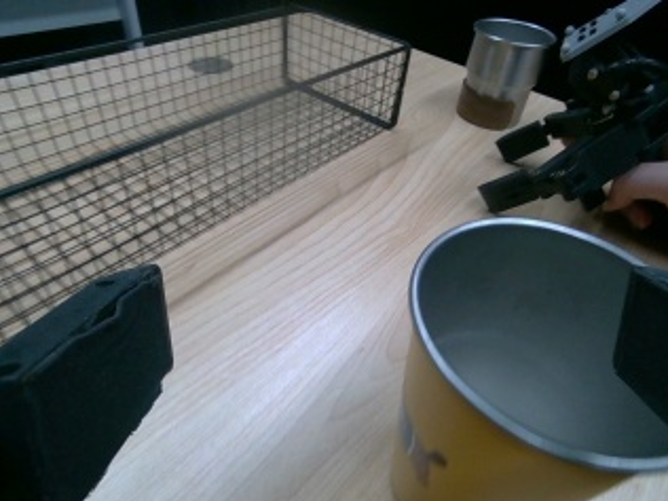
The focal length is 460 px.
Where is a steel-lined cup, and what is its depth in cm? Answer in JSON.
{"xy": [510, 45], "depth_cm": 40.5}
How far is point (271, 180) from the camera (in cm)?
35.4
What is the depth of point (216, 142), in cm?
38.6
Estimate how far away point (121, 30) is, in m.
2.028
